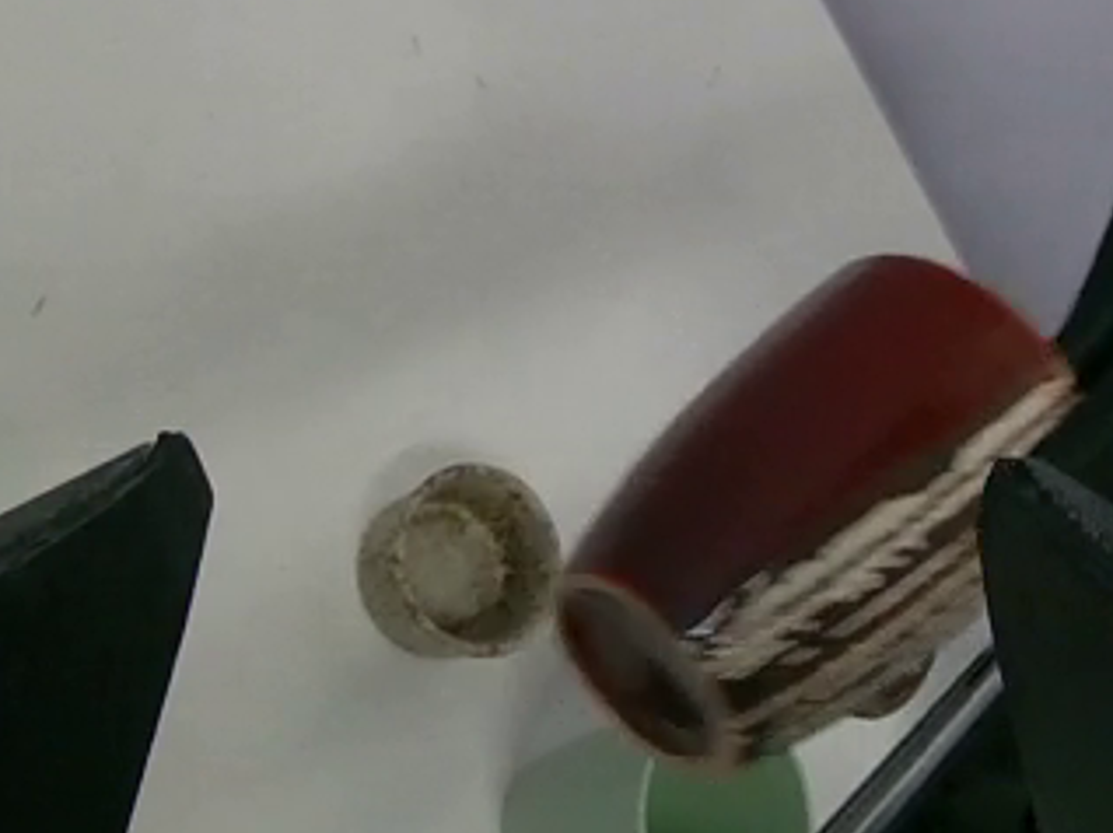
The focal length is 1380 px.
Is the dark red-brown glazed cup wider than 3 cm in width?

Yes

If the camera stays put, does the dark red-brown glazed cup need to go right or left to end up horizontally centred?

Left

